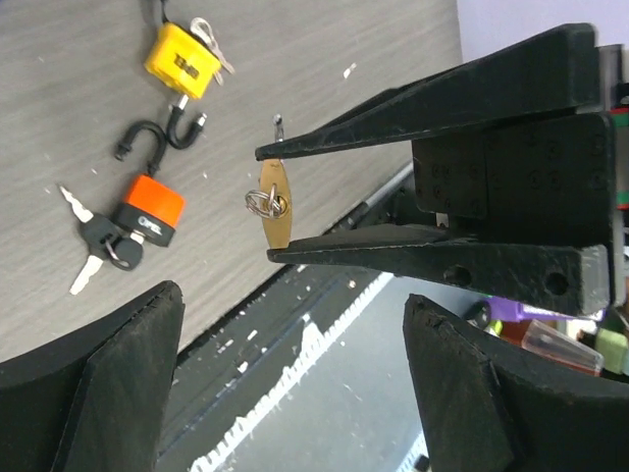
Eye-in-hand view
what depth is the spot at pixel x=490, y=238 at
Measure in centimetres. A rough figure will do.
16 cm.
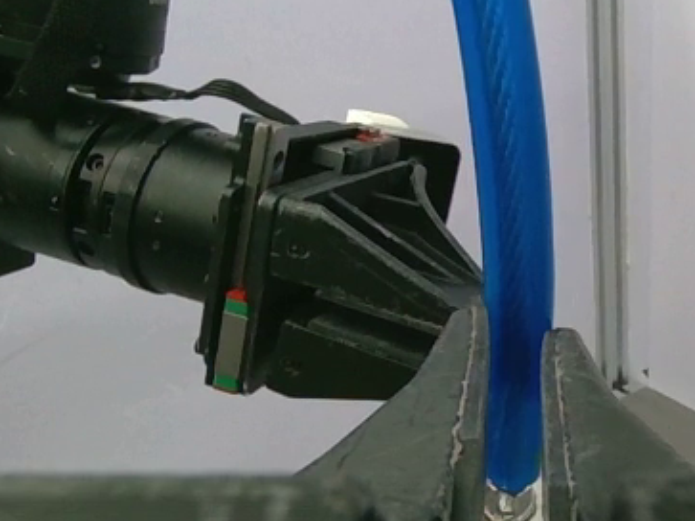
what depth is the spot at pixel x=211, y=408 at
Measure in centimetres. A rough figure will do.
80 cm.
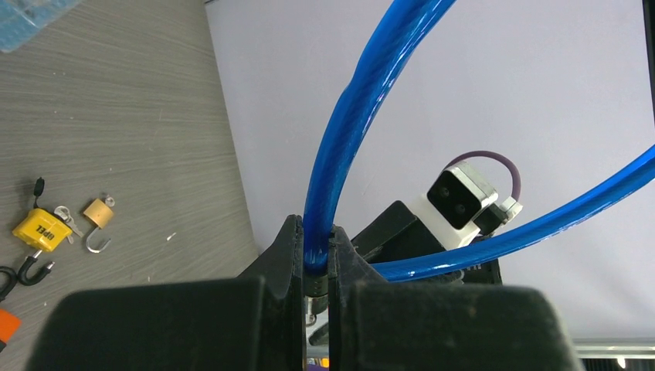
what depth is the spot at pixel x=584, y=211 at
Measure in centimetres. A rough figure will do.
15 cm.
